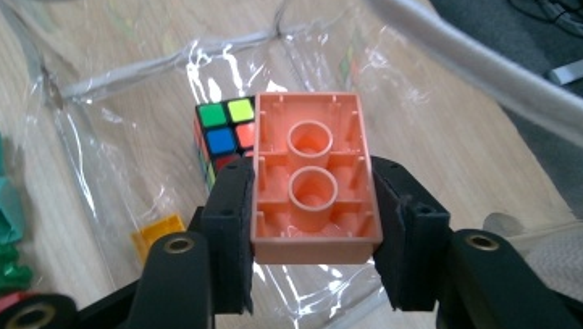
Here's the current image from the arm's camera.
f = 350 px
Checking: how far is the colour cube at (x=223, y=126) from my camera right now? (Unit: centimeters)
21.6 centimetres
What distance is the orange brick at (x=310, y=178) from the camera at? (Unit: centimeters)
9.4 centimetres
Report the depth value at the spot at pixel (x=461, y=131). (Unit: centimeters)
33.8 centimetres
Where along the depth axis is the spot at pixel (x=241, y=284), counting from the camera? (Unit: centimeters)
7.3 centimetres
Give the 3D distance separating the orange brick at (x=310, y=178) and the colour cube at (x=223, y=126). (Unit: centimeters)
13.3 centimetres
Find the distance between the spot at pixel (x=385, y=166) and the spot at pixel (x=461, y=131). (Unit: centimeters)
28.1 centimetres
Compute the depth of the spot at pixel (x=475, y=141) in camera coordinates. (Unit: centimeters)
33.9 centimetres
